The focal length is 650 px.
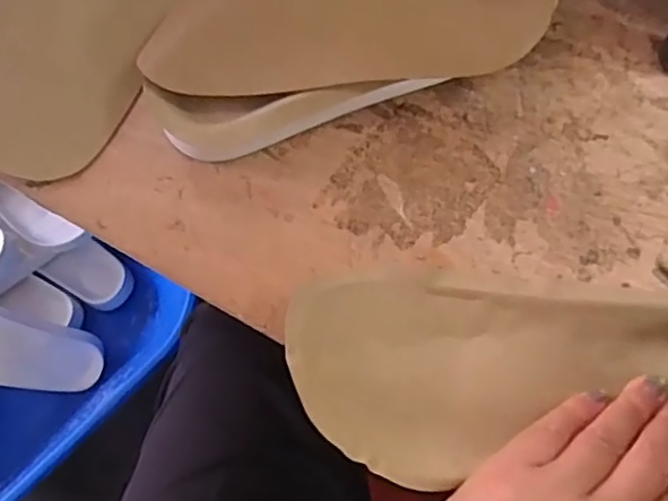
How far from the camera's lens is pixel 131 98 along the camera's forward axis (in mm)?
395

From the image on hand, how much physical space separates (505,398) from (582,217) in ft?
0.40

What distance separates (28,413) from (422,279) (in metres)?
0.69

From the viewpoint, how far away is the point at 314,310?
32.9 cm

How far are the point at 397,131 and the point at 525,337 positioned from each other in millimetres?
143

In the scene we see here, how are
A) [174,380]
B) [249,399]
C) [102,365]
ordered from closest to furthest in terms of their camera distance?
[249,399], [174,380], [102,365]

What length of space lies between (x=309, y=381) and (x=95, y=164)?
186 millimetres

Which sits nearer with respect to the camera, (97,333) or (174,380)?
(174,380)

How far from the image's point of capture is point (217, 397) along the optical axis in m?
0.50

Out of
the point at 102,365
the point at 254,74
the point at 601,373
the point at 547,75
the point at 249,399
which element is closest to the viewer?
the point at 601,373

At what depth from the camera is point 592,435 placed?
12.17 inches

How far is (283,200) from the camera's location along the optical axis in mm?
381

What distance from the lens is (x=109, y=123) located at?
389mm

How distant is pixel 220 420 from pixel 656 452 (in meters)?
0.30

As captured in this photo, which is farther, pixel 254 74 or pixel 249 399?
pixel 249 399

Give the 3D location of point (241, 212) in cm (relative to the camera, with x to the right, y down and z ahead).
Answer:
(-5.5, -2.3, 37.8)

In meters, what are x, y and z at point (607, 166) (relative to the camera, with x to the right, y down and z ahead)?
(0.160, -0.050, 0.395)

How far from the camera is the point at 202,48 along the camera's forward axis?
1.241 ft

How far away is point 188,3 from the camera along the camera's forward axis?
0.40 metres

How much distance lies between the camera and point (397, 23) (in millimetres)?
390

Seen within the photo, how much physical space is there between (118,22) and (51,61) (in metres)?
0.05

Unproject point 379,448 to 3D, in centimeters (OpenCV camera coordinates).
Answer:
(2.1, 9.4, 31.7)

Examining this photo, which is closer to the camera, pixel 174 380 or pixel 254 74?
pixel 254 74
